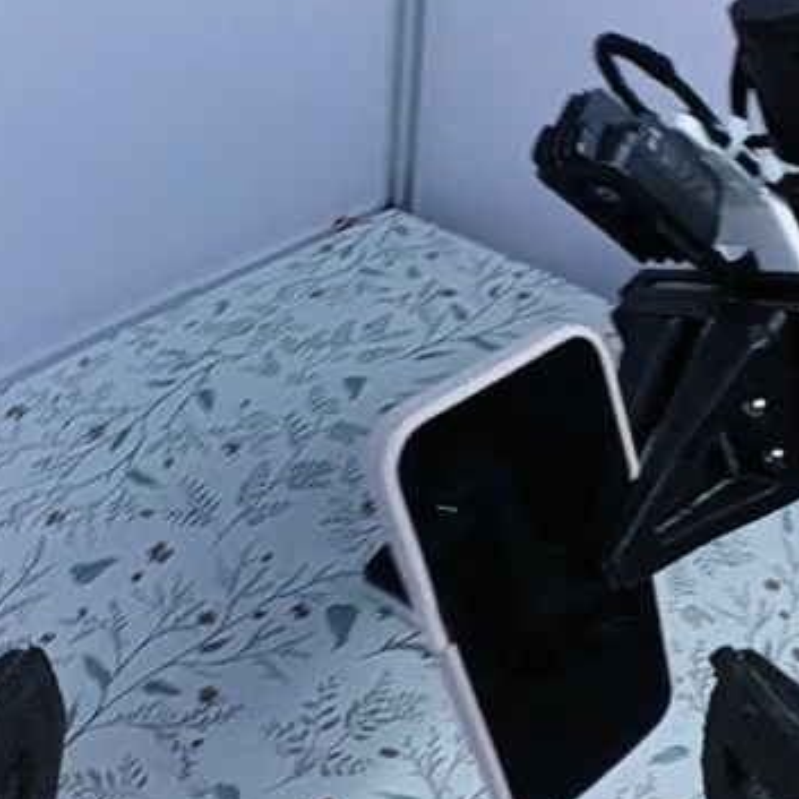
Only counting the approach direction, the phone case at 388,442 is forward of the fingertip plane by 8.5 centimeters.
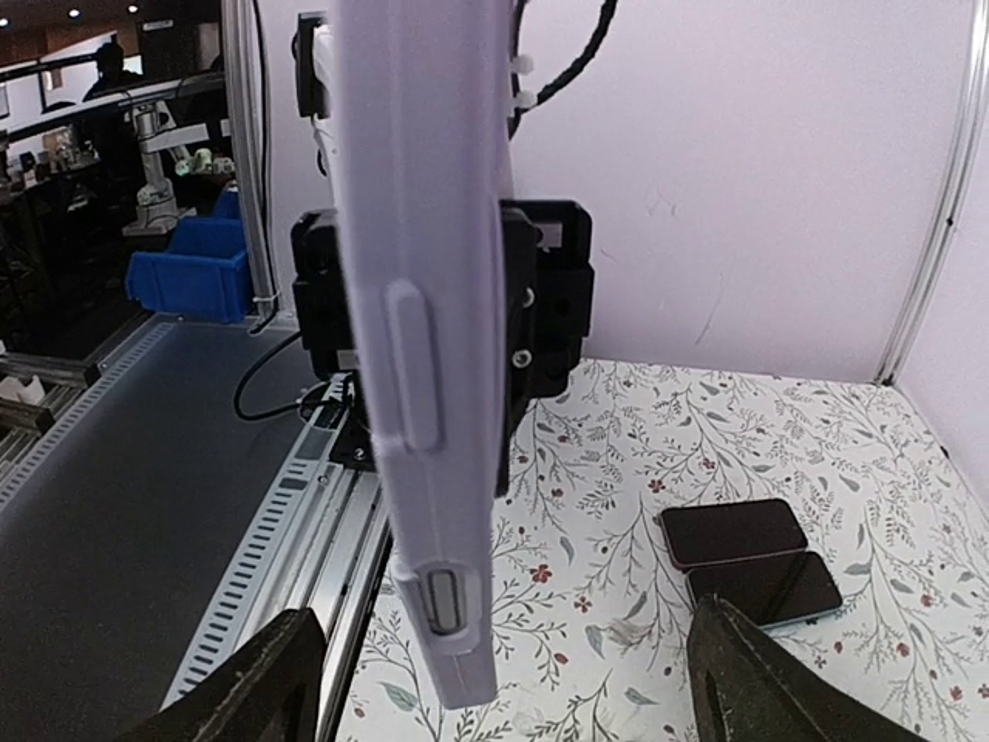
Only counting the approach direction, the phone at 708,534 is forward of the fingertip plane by 28.0 centimeters.
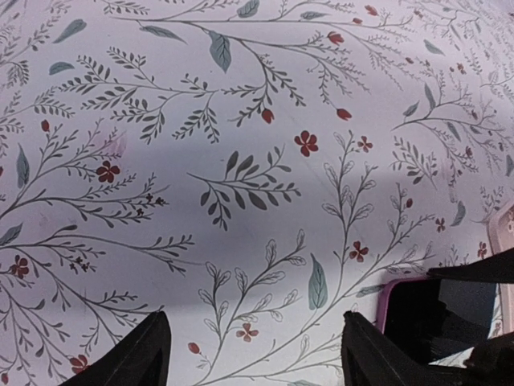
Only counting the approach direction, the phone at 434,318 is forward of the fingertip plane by 4.0 centimeters.
